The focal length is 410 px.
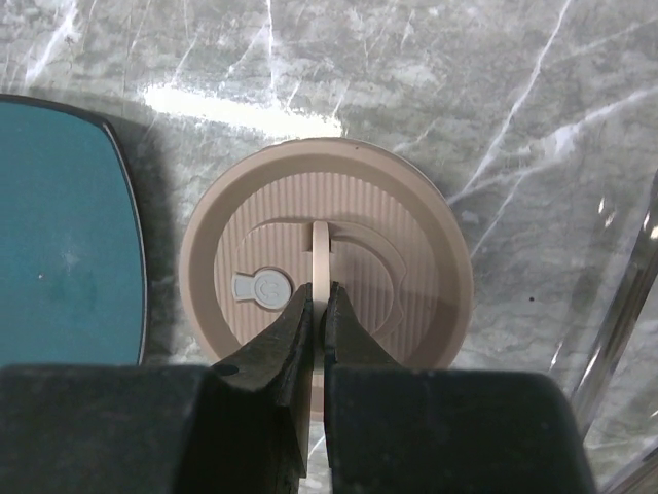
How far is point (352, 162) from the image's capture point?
0.14 meters

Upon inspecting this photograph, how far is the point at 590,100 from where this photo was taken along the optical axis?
7.36 inches

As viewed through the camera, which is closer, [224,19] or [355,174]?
[355,174]

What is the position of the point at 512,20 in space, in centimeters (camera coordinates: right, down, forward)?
(8.1, -10.4, 18.6)

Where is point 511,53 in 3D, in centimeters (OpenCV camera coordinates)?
(8.2, -9.0, 18.8)

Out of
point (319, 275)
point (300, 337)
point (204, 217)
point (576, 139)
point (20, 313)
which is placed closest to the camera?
point (300, 337)

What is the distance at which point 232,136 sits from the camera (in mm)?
216

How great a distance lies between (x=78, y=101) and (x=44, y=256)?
91mm

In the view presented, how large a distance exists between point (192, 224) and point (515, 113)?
156 millimetres

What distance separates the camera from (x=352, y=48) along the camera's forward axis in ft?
0.65

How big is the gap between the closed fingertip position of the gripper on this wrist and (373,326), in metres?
0.03

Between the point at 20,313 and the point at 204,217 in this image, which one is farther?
the point at 20,313

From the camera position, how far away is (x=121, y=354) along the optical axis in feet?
0.76

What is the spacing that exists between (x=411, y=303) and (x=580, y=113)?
0.407 feet

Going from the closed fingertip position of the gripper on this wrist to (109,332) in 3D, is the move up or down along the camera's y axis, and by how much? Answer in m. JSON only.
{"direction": "down", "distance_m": 0.033}

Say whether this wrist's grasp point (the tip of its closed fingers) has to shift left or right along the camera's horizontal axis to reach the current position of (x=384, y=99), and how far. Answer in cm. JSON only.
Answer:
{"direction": "right", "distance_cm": 2.9}

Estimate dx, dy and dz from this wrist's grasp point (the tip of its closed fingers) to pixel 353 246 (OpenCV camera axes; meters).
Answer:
(0.012, -0.018, 0.004)

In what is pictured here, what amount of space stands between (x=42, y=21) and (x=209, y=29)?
0.10 m

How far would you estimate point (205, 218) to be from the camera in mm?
157

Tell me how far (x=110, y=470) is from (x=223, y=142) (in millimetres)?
206

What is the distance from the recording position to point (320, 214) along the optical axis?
0.512 ft

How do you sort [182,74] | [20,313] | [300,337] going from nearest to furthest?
1. [300,337]
2. [182,74]
3. [20,313]

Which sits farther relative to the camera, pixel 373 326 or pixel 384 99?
pixel 384 99

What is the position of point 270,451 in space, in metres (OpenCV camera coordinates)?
(-0.010, 0.031, 0.061)

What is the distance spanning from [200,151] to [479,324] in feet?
0.58

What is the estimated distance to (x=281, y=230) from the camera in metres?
0.16

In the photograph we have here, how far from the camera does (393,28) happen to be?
194 mm
